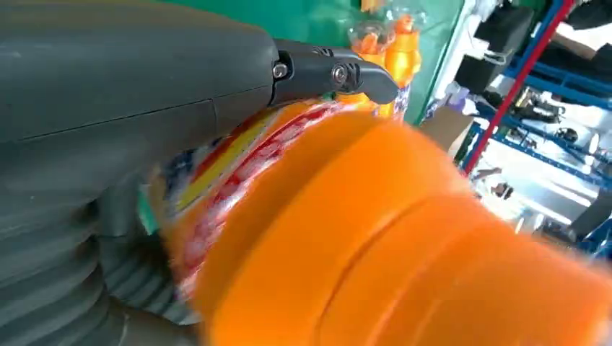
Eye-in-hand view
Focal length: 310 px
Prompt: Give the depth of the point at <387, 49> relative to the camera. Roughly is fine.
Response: Estimated at 484 millimetres.

